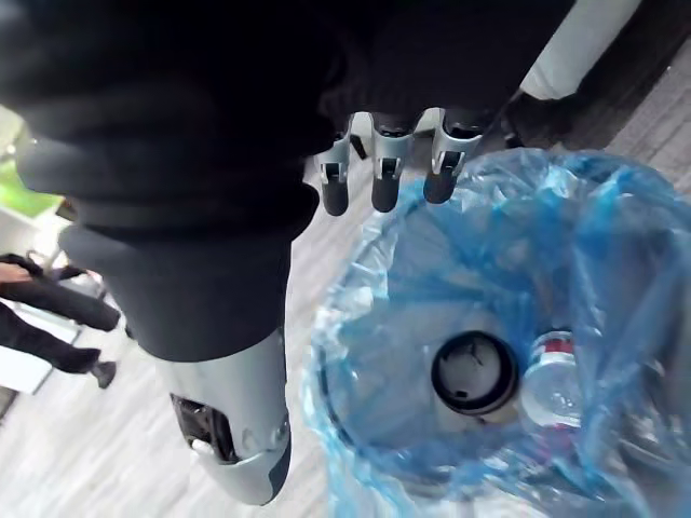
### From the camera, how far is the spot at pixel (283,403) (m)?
roughly 0.100 metres

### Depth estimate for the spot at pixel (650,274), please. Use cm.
roughly 14.3 centimetres

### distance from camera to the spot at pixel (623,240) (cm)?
roughly 15.1 centimetres

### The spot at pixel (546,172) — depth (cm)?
roughly 19.3 centimetres

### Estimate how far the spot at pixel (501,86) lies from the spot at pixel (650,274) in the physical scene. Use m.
roughly 0.136 metres

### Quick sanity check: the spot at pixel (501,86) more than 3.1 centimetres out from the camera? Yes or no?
yes

